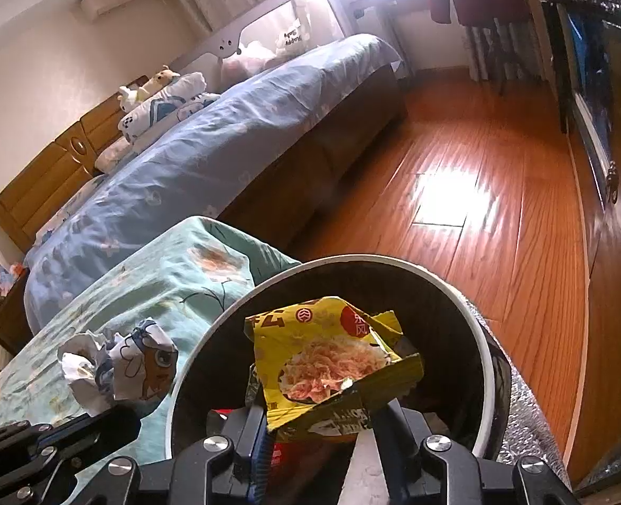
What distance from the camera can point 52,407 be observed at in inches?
9.19

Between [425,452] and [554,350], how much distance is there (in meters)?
0.61

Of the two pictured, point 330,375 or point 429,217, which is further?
point 429,217

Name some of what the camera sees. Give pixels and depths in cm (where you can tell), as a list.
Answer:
- torn yellow snack packet (330, 359): 9.3 cm
- teal floral quilt (166, 285): 26.9 cm
- crumpled blue-and-white wrapper (123, 364)
- round dark trash bin (484, 359): 12.4 cm
- white foam block (361, 491): 12.9 cm

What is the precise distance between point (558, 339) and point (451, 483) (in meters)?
0.64

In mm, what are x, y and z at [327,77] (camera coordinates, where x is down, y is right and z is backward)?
(-620, 56, -1031)

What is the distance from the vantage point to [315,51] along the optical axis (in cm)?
123.0

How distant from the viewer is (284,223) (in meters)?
0.98

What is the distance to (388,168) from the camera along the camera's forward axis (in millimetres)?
1198

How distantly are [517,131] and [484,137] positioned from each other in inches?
6.03

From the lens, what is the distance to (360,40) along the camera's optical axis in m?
1.24

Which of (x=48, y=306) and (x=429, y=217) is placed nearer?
(x=48, y=306)

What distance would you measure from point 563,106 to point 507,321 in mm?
692

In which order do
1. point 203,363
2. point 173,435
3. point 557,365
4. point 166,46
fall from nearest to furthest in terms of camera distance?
point 173,435, point 203,363, point 557,365, point 166,46

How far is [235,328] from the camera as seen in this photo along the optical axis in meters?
0.23

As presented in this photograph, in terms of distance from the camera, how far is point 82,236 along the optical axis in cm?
55.9

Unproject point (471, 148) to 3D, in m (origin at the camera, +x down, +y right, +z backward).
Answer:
(-0.414, 0.603, -1.096)

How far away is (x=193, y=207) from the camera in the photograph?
70.0 cm
